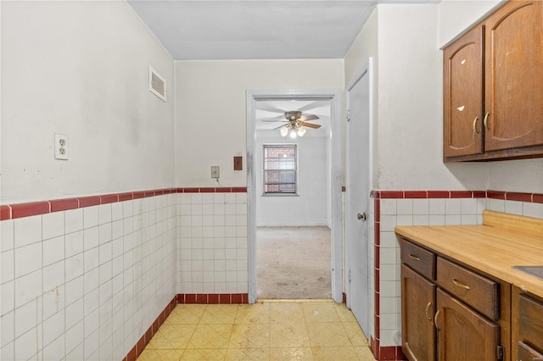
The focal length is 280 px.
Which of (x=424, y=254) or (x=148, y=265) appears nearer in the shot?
(x=424, y=254)

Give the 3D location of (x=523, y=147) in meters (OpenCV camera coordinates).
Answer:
(1.14, -0.15, 1.26)

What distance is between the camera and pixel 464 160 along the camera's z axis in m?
1.60

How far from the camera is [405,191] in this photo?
1.76 m

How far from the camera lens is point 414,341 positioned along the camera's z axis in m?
1.55

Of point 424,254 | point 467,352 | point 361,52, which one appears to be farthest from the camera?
point 361,52

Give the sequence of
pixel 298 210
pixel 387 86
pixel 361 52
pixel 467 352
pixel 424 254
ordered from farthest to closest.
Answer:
1. pixel 298 210
2. pixel 361 52
3. pixel 387 86
4. pixel 424 254
5. pixel 467 352

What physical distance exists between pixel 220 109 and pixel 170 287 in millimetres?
1629

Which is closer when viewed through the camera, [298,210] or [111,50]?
[111,50]

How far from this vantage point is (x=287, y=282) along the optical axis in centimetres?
305

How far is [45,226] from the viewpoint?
3.52ft

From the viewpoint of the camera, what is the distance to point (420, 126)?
1.76 metres

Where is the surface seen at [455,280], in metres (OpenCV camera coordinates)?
(0.80, 0.44, 1.21)

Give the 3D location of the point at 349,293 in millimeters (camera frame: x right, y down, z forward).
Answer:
(687, 992, 2434)

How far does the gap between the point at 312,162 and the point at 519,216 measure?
4.96m

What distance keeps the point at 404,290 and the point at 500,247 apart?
60 centimetres

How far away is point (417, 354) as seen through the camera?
1520mm

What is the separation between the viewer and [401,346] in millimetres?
1742

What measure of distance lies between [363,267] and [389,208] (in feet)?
1.86

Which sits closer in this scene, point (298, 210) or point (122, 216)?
point (122, 216)

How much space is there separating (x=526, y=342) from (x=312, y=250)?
11.7 ft

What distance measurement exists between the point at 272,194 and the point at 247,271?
398 centimetres

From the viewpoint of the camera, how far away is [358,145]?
2129 mm
